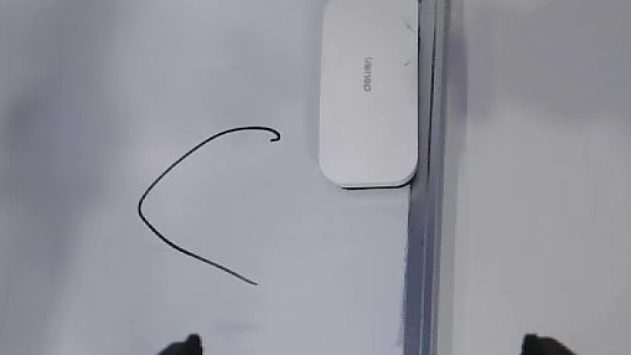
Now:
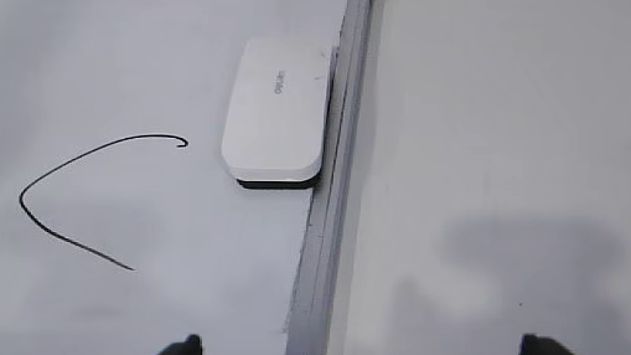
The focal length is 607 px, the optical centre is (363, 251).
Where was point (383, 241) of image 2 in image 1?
[481, 236]
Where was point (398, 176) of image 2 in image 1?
[493, 158]
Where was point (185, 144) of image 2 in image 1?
[278, 137]
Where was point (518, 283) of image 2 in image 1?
[616, 279]
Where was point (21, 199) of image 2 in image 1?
[140, 209]
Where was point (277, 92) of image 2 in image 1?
[366, 89]
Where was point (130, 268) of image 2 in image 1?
[252, 282]
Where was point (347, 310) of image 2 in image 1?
[452, 313]
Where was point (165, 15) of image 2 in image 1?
out of view
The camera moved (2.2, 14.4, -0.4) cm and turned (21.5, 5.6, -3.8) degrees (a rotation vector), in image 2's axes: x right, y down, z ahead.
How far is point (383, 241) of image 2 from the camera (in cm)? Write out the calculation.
Match in image 1: (481, 236)
Lens distortion: small
Without the rotation = (481, 236) rotated by (-21.5, -5.6, 3.8) degrees = (418, 478)
Shift in y = 478 − 241 = 237 px
Pixels from centre = 478 − 251 = 227 px
Depth = (focal length × move down − pixels from centre × move ahead) / shift = (607 × 14.4 − 227 × (-0.4)) / 237 = (8740.8 − (-90.8)) / 237 = 8831.6 / 237 = 37.3 cm
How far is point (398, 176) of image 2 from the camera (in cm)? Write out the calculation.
Match in image 1: (493, 158)
Lens distortion: small
Without the rotation = (493, 158) rotated by (-21.5, -5.6, 3.8) degrees = (431, 395)
Shift in y = 395 − 176 = 219 px
Pixels from centre = 395 − 251 = 144 px
Depth = (focal length × move down − pixels from centre × move ahead) / shift = (607 × 14.4 − 144 × (-0.4)) / 219 = (8740.8 − (-57.6)) / 219 = 8798.4 / 219 = 40.2 cm
